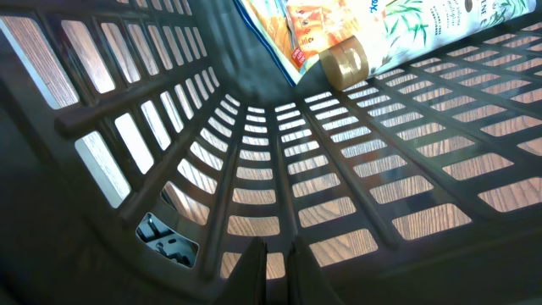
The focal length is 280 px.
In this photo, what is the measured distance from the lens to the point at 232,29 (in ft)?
0.879

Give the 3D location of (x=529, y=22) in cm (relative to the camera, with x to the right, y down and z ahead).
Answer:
(24.9, -12.6, 26.4)

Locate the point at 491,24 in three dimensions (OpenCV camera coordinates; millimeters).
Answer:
(209, -122, 259)

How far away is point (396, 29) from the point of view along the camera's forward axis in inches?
9.62

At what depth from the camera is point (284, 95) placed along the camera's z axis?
0.293 m

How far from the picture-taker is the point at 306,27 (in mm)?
241

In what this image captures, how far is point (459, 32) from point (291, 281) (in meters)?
0.292

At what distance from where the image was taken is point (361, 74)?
256 mm

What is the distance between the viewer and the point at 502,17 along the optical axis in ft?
0.834

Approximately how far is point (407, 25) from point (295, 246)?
24.5 centimetres

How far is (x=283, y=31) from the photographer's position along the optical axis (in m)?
0.246

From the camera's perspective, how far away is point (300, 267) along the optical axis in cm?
7.1

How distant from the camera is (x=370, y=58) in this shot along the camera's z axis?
0.250 m

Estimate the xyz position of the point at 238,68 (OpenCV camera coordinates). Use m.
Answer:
(-0.034, -0.087, 0.281)

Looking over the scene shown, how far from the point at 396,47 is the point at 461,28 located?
6.5cm
